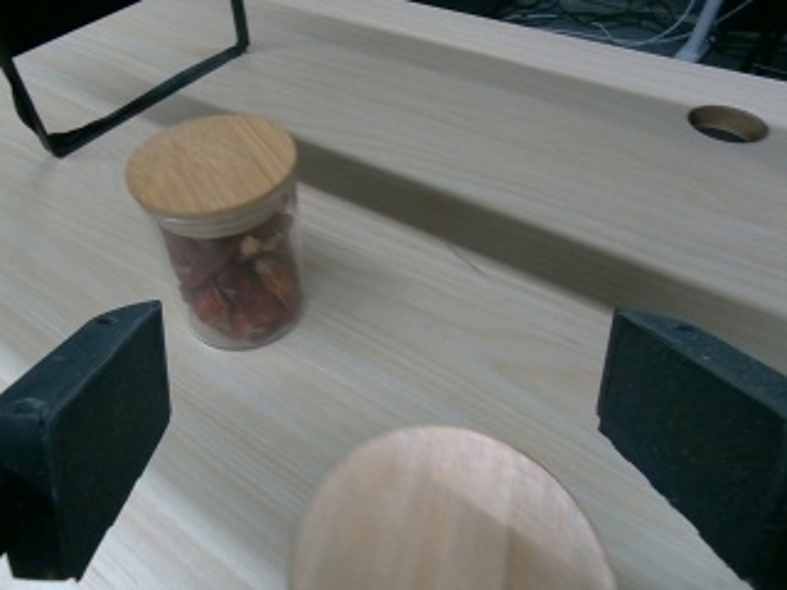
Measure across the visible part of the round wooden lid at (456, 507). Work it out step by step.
Actual span ≈ 5.9 cm
Opposite edges: (311, 507), (579, 507)
Apparent span = 579 - 311 = 268 px
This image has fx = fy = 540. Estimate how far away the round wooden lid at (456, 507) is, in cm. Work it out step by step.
Depth = focal length × actual span / apparent span = 540 × 5.9 / 268 = 11.9 cm
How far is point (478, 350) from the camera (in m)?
0.251
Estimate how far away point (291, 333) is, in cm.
26.2
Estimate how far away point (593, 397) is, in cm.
23.2
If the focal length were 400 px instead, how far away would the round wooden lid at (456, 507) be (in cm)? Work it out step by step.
Depth = focal length × actual span / apparent span = 400 × 5.9 / 268 = 8.8 cm
